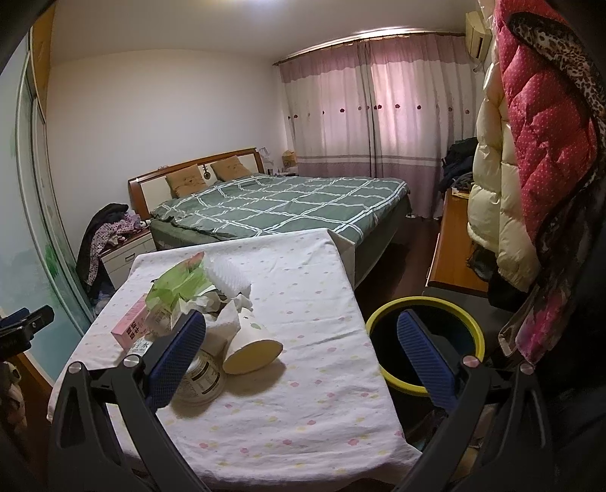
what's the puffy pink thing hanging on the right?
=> A quilted puffer jacket
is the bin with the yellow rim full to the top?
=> No, it's not full.
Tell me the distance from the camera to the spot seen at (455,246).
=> Around 85.7 centimeters.
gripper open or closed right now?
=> The gripper is open, with its two fingers spread well apart.
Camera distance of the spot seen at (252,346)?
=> Around 26.9 centimeters.
